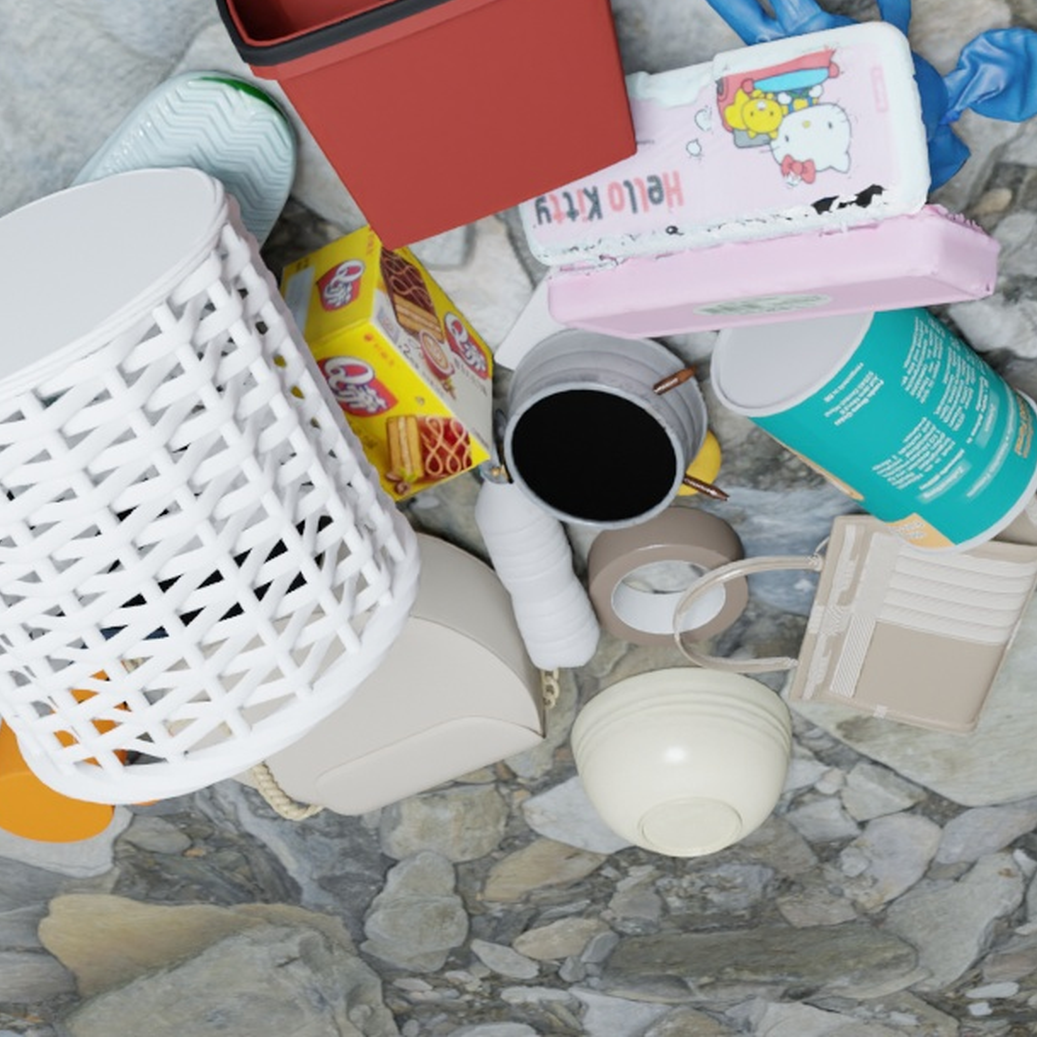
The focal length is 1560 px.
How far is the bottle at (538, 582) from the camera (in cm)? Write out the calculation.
Edge pixels: (498, 469), (574, 667)
Actual size ≈ 12.0 cm
Size in pixels = √((574 - 498)² + (667 - 469)²) = 212 px
Depth = focal length × actual size / size in pixels = 1560 × 12.0 / 212 = 88.3 cm
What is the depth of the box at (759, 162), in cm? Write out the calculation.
Edge pixels: (529, 307), (998, 253)
Actual size ≈ 20.4 cm
Size in pixels = √((998 - 529)² + (307 - 253)²) = 472 px
Depth = focal length × actual size / size in pixels = 1560 × 20.4 / 472 = 67.4 cm
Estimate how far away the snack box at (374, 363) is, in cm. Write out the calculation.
Edge pixels: (343, 236), (464, 472)
Actual size ≈ 12.9 cm
Size in pixels = √((464 - 343)² + (472 - 236)²) = 265 px
Depth = focal length × actual size / size in pixels = 1560 × 12.9 / 265 = 75.9 cm
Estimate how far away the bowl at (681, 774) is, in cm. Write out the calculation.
Edge pixels: (571, 748), (792, 748)
Actual size ≈ 14.6 cm
Size in pixels = 792 - 571 = 221 px
Depth = focal length × actual size / size in pixels = 1560 × 14.6 / 221 = 103.1 cm
